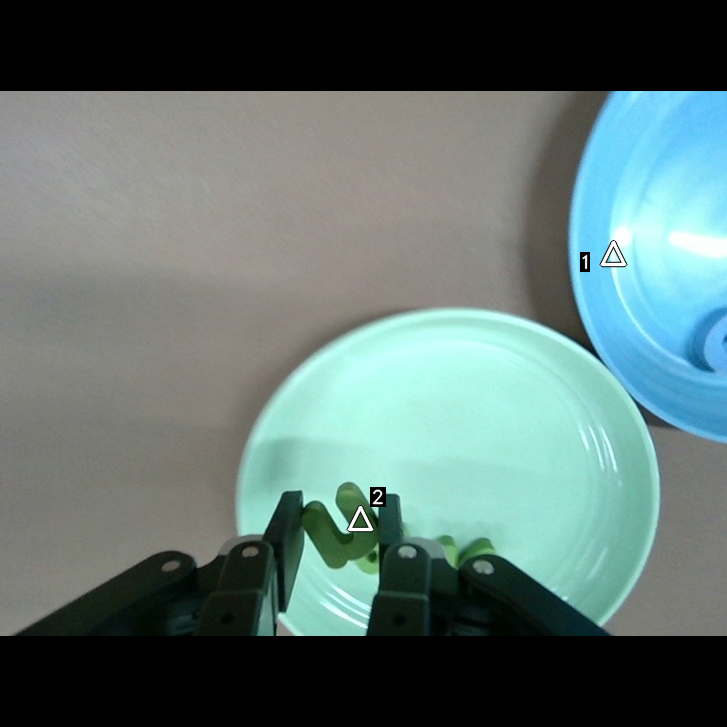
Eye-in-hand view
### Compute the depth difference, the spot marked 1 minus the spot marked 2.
approximately 51 millimeters

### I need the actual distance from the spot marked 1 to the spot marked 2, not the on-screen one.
approximately 160 millimeters

